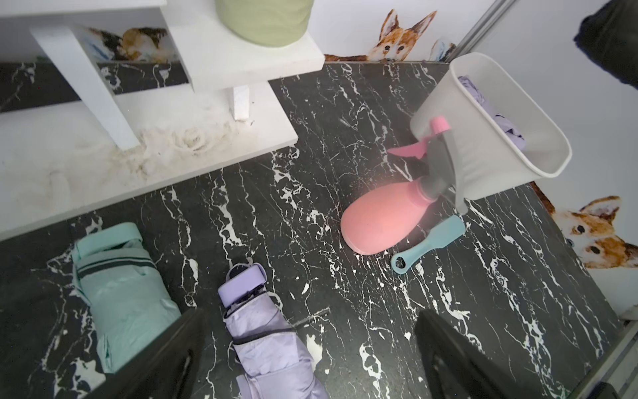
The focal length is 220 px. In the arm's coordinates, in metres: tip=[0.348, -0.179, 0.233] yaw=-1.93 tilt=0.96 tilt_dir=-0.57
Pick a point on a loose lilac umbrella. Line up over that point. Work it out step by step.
Loose lilac umbrella: at (269, 345)
Going straight down, the gripper lands at: (267, 315)
Gap right in the image ≈ 0.004 m
Gap up in the image ≈ -0.025 m
Image right, in the arm's axes = (cos(yaw), sin(yaw)) = (cos(-1.93), sin(-1.93)) = (-0.352, -0.936)
Image up, in the arm's axes = (-sin(yaw), cos(yaw)) = (0.936, -0.352)
Move = gap right × image right + gap up × image up = 0.004 × (-0.352, -0.936) + (-0.025) × (0.936, -0.352) = (-0.025, 0.005) m
New position = tip + move = (0.348, -0.179) + (-0.025, 0.005) = (0.323, -0.174) m
Distance to move = √((-0.025)² + 0.005²) = 0.025 m
Lined up to begin with (within 0.02 m)? 0.025 ≥ 0.02, so no
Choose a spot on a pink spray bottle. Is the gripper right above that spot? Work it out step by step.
Pink spray bottle: at (382, 214)
Going straight down, the gripper lands at: (267, 315)
Gap right in the image ≈ 0.125 m
Gap up in the image ≈ 0.105 m
Image right, in the arm's axes = (cos(yaw), sin(yaw)) = (cos(-1.93), sin(-1.93)) = (-0.352, -0.936)
Image up, in the arm's axes = (-sin(yaw), cos(yaw)) = (0.936, -0.352)
Move = gap right × image right + gap up × image up = 0.125 × (-0.352, -0.936) + 0.105 × (0.936, -0.352) = (0.054, -0.154) m
New position = tip + move = (0.348, -0.179) + (0.054, -0.154) = (0.402, -0.333) m
Distance to move = √(0.054² + (-0.154)²) = 0.163 m
Lined up (within 0.02 m)? 0.163 ≥ 0.02, so no
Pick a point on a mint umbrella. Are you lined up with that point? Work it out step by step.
Mint umbrella: at (116, 286)
Going straight down, the gripper lands at: (267, 315)
Gap right in the image ≈ -0.148 m
Gap up in the image ≈ 0.024 m
Image right, in the arm's axes = (cos(yaw), sin(yaw)) = (cos(-1.93), sin(-1.93)) = (-0.352, -0.936)
Image up, in the arm's axes = (-sin(yaw), cos(yaw)) = (0.936, -0.352)
Move = gap right × image right + gap up × image up = -0.148 × (-0.352, -0.936) + 0.024 × (0.936, -0.352) = (0.075, 0.130) m
New position = tip + move = (0.348, -0.179) + (0.075, 0.130) = (0.423, -0.049) m
Distance to move = √(0.075² + 0.130²) = 0.150 m
Lined up (within 0.02 m)? 0.150 ≥ 0.02, so no
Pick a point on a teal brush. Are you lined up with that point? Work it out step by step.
Teal brush: at (431, 242)
Going straight down, the gripper lands at: (267, 315)
Gap right in the image ≈ 0.272 m
Gap up in the image ≈ 0.104 m
Image right, in the arm's axes = (cos(yaw), sin(yaw)) = (cos(-1.93), sin(-1.93)) = (-0.352, -0.936)
Image up, in the arm's axes = (-sin(yaw), cos(yaw)) = (0.936, -0.352)
Move = gap right × image right + gap up × image up = 0.272 × (-0.352, -0.936) + 0.104 × (0.936, -0.352) = (0.002, -0.291) m
New position = tip + move = (0.348, -0.179) + (0.002, -0.291) = (0.350, -0.470) m
Distance to move = √(0.002² + (-0.291)²) = 0.291 m
Lined up (within 0.02 m)? 0.291 ≥ 0.02, so no
